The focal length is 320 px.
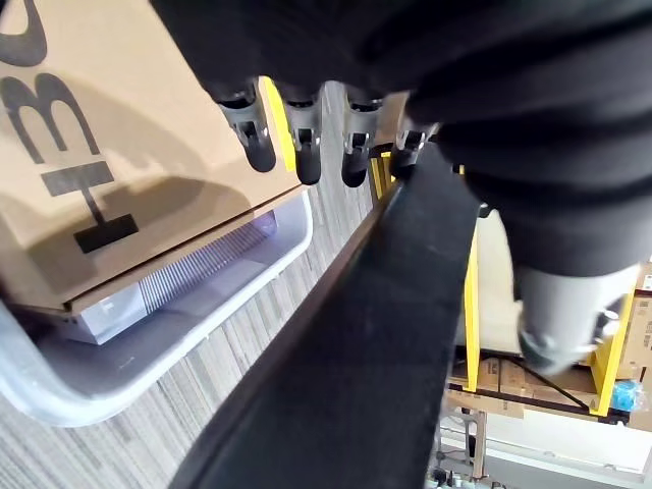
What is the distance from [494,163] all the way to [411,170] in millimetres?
62

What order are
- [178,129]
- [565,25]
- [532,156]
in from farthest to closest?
[178,129]
[532,156]
[565,25]

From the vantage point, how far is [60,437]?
2.041ft

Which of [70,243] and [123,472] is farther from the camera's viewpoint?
[123,472]

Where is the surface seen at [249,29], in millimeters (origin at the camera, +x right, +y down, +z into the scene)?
(-17, -50, 67)

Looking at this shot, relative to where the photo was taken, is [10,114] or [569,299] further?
[10,114]

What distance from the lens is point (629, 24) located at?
0.045 m

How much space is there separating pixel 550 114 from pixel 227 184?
0.849 feet

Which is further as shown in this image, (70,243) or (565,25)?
(70,243)

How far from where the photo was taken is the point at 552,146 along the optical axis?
0.063 metres

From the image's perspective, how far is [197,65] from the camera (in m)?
0.083

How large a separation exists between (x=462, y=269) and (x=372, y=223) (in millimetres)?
36

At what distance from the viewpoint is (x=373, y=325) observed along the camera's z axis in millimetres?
100

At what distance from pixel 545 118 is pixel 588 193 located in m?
0.019

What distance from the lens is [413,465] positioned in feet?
0.247

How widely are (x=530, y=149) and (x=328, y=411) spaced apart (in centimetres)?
7.8

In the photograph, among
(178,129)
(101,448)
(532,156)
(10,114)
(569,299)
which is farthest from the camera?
(101,448)

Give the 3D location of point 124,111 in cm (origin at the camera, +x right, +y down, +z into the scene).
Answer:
(-13.1, -9.8, 20.4)

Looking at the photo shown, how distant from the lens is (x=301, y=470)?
0.075 metres

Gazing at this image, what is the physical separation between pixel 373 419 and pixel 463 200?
0.293 ft

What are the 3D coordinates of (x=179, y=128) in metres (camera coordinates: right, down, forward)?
(-0.112, -0.101, 0.237)

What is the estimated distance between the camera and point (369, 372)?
0.299ft

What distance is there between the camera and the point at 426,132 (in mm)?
131
